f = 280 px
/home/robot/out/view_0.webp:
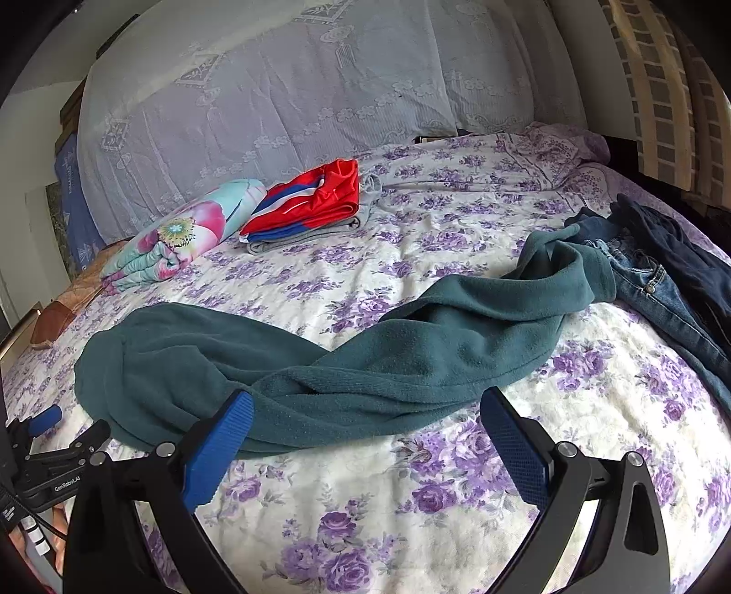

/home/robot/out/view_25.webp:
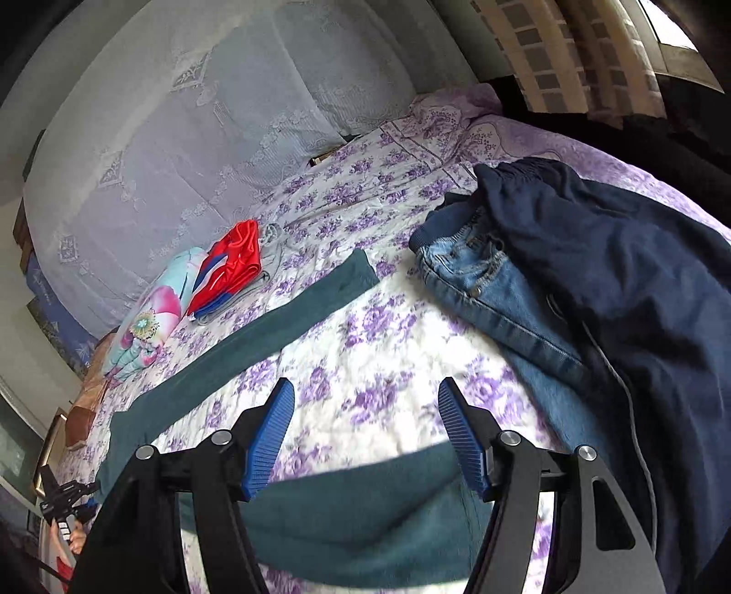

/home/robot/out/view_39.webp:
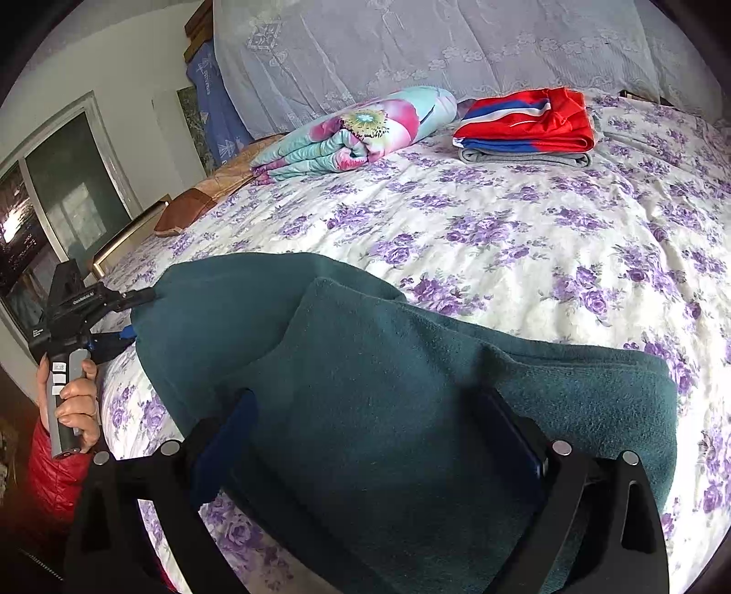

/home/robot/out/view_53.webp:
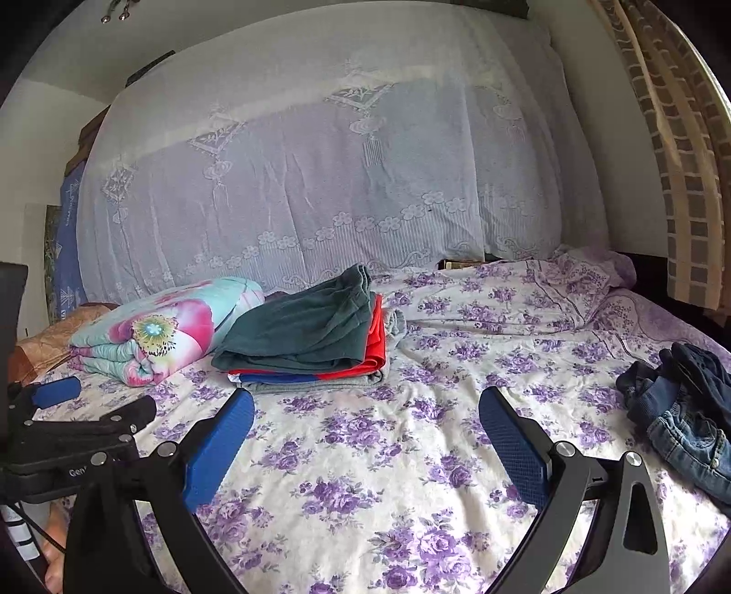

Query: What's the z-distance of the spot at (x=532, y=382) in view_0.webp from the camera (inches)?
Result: Roughly 5.9 inches.
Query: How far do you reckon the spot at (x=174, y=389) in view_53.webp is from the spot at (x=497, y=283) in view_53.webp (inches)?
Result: Roughly 26.2 inches.
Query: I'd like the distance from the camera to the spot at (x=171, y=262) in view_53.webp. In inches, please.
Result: Roughly 28.8 inches.
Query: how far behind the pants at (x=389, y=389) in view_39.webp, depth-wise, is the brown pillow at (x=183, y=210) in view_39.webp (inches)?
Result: Roughly 20.2 inches.
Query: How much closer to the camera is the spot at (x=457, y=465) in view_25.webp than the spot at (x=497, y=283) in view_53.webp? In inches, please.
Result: 17.1 inches.
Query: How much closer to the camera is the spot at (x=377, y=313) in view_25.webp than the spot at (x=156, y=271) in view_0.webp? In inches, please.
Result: 6.7 inches.
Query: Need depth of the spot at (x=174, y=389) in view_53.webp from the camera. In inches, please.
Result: Roughly 14.1 inches.
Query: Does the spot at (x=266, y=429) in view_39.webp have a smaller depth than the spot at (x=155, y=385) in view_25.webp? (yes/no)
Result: Yes.
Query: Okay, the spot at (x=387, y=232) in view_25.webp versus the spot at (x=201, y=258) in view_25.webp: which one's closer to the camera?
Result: The spot at (x=387, y=232) in view_25.webp.
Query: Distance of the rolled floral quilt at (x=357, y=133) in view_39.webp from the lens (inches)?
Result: Roughly 16.6 inches.
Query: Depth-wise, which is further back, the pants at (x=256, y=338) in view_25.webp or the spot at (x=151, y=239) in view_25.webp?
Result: The spot at (x=151, y=239) in view_25.webp.
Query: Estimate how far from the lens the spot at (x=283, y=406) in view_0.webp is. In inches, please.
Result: Roughly 5.3 inches.
